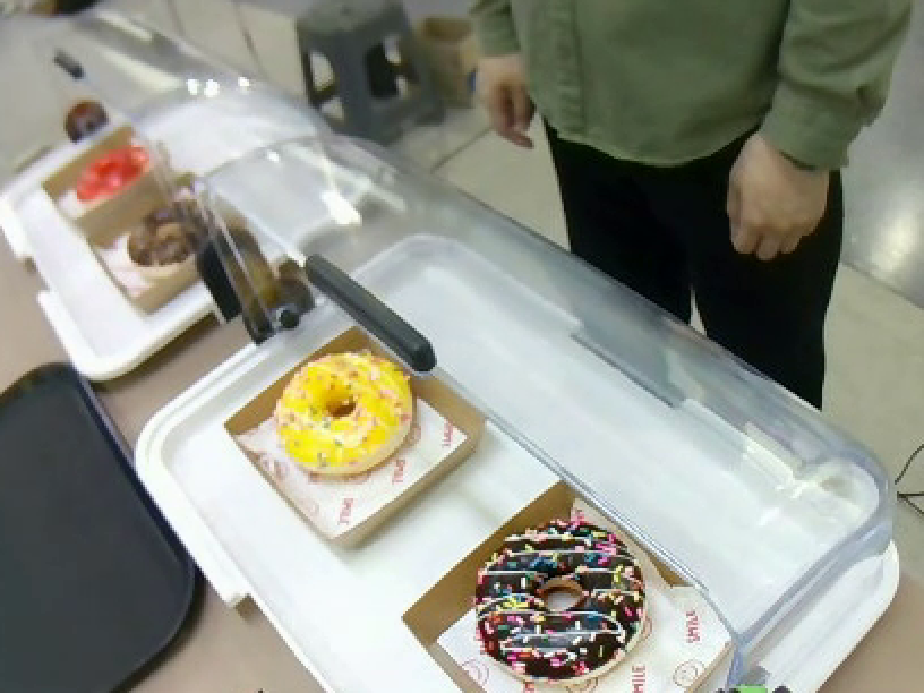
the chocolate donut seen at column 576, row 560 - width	88 millimetres
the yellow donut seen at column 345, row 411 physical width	93 millimetres
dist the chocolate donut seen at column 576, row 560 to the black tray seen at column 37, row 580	400 millimetres
